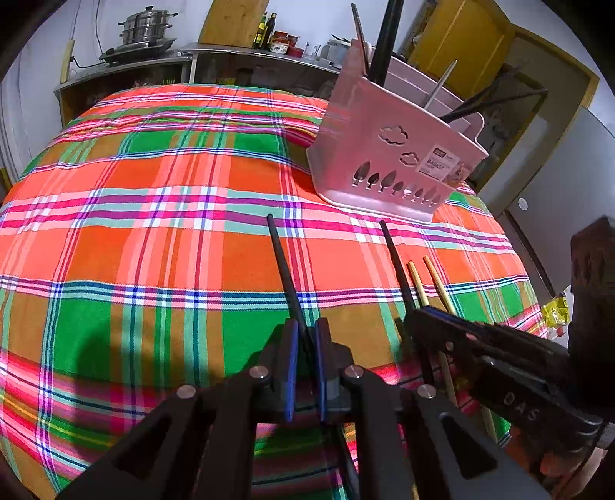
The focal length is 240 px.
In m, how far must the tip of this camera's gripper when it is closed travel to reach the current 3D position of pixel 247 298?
0.035

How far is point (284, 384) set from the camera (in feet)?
0.247

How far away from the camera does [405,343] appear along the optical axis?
0.465 feet

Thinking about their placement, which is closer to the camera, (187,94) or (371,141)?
(371,141)

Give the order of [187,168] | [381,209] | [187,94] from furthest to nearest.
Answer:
1. [187,94]
2. [381,209]
3. [187,168]

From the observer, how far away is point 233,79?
3.299ft

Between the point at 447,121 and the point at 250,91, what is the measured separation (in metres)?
0.376

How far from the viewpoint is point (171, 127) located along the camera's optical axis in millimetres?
192

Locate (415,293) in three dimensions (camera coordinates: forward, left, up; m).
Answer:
(0.168, -0.087, -0.022)

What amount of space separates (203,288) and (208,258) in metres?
0.020

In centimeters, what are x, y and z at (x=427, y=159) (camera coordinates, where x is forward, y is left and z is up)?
(16.7, -10.5, 8.9)

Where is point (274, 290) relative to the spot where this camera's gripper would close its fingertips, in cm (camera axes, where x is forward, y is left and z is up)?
(0.5, 1.7, 2.0)

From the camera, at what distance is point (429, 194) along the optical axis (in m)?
0.206

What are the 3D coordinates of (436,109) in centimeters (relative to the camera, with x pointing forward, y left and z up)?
(16.1, -12.4, 14.6)

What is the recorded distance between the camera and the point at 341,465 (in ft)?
0.289

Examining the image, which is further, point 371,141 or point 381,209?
point 381,209

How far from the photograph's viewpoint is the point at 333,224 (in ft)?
0.597

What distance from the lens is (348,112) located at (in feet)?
0.493

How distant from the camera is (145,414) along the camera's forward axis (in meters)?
0.076

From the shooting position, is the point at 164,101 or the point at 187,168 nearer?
the point at 187,168

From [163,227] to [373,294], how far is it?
0.146 m

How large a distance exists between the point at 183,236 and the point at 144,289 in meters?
0.041

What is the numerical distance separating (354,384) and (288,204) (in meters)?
0.140

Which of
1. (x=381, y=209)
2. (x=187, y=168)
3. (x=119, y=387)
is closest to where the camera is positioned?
(x=119, y=387)

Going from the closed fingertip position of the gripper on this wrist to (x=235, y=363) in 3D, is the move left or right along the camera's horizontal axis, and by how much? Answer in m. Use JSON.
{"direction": "left", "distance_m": 0.034}

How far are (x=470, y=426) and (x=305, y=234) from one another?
0.486 ft

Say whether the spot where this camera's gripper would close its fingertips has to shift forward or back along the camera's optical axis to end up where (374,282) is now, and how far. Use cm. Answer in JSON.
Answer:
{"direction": "forward", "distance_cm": 3.2}
